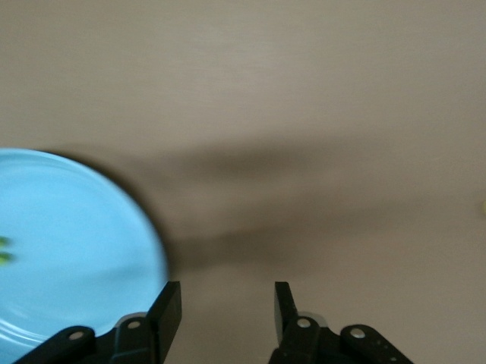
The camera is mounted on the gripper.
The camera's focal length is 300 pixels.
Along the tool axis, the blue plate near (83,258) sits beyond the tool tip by 81 millimetres.
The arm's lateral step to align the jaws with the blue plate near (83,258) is 126 millimetres to the left.
